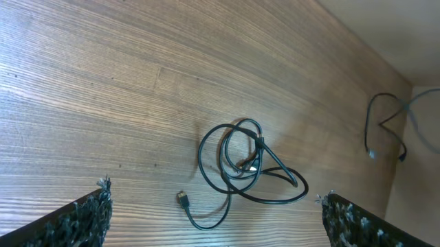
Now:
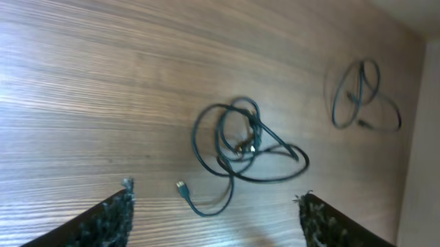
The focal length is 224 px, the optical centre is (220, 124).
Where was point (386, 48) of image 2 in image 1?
[379, 87]
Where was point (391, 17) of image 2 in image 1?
[385, 60]
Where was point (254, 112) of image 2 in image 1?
[257, 133]
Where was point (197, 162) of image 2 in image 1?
[200, 175]
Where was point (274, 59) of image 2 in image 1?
[280, 86]
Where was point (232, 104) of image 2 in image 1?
[238, 124]
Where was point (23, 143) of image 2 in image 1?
[42, 140]
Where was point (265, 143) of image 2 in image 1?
[265, 164]
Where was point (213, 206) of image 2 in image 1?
[209, 220]
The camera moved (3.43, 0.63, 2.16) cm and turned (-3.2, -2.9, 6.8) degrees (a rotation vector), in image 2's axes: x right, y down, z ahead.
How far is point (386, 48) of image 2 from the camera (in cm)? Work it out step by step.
Match in image 1: (379, 87)
Lens distortion: small
With the camera's turn undone = (379, 87) rotated by (3.2, 2.9, -6.8) degrees = (392, 52)
Parallax in x = 392 − 386 = 6 px, too small to triangulate
Depth by eye ≈ 66.1 cm
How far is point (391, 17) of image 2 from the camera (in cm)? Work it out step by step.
Match in image 1: (385, 60)
Lens distortion: small
With the camera's turn undone = (385, 60) rotated by (3.2, 2.9, -6.8) degrees = (397, 22)
Parallax in x = 397 − 391 = 6 px, too small to triangulate
Depth by eye ≈ 65.8 cm
